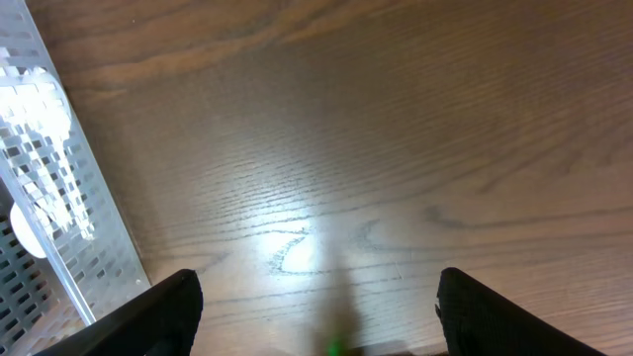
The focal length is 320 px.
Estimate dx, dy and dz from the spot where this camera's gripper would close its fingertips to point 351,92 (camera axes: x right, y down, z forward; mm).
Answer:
(33, -107, 181)

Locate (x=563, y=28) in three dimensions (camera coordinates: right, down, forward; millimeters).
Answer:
(199, -118, 254)

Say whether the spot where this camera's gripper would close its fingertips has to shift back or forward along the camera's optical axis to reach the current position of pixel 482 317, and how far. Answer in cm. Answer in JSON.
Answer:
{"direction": "back", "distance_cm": 2.3}

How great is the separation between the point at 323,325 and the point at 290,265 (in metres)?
0.090

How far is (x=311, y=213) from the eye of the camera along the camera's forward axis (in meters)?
0.318

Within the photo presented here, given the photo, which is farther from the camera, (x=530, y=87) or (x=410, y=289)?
(x=410, y=289)

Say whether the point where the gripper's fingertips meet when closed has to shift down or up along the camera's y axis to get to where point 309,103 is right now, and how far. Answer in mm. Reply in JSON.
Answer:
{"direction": "up", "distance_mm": 98}

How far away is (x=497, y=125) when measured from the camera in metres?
0.282

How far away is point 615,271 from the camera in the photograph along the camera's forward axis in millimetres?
333

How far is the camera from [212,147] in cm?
29.7

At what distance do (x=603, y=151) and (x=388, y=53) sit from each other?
0.218 m

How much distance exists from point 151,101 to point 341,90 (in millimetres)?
168

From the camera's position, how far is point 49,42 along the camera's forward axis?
26.8 cm

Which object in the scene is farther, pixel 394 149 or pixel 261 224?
pixel 261 224

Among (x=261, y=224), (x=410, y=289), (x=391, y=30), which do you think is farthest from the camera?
(x=410, y=289)

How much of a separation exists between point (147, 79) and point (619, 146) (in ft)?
1.388

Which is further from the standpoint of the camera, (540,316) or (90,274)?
(540,316)

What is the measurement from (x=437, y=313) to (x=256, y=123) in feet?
0.935

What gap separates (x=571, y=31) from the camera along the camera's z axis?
0.835ft

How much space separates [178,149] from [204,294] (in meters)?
0.167

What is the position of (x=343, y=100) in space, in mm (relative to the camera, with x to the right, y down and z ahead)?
(26, -66, 278)

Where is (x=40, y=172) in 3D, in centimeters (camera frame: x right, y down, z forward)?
(-21.3, -0.3, 24.7)

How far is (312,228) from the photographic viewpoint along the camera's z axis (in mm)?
324

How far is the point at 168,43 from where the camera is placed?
0.872 ft

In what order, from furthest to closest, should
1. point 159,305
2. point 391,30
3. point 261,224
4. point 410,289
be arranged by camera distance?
point 410,289
point 261,224
point 391,30
point 159,305

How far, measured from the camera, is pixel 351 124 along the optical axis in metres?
0.286

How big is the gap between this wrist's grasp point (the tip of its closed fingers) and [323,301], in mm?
281
